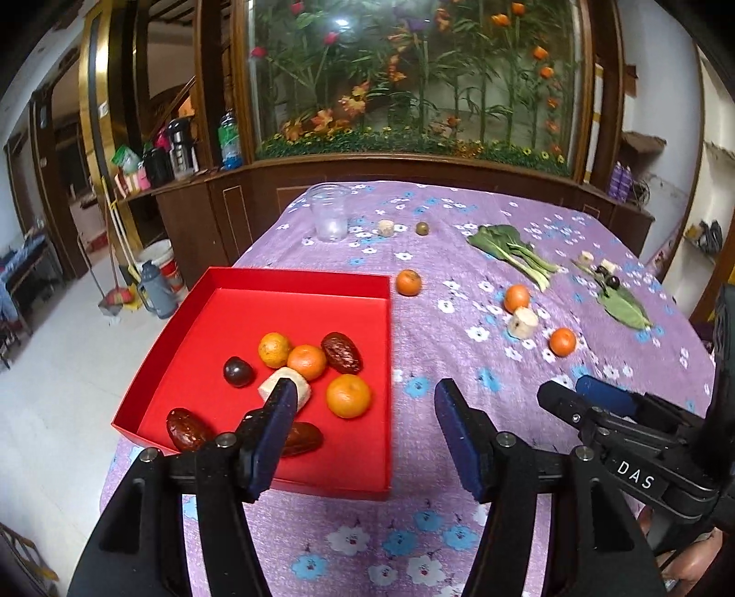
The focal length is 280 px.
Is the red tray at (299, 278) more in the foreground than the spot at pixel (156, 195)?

Yes.

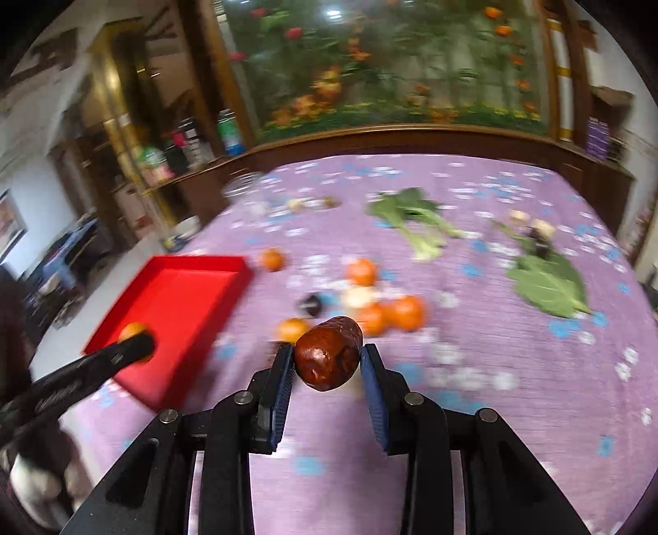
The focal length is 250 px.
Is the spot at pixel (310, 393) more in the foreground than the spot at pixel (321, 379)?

No.

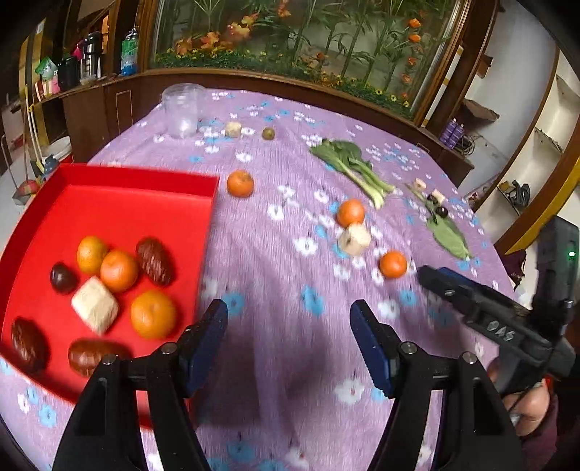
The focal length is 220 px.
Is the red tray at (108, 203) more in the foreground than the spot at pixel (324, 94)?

Yes.

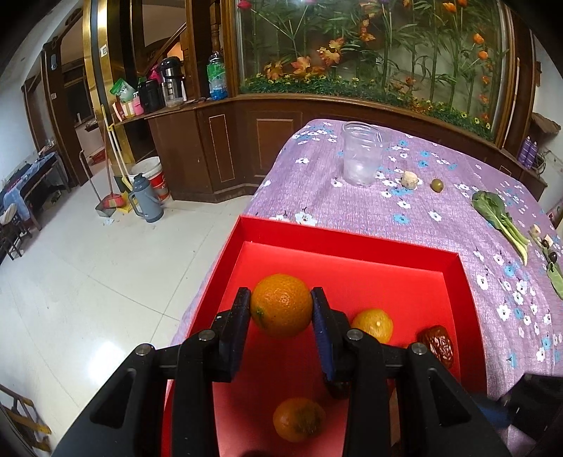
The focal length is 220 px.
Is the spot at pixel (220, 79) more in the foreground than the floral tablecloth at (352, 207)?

No.

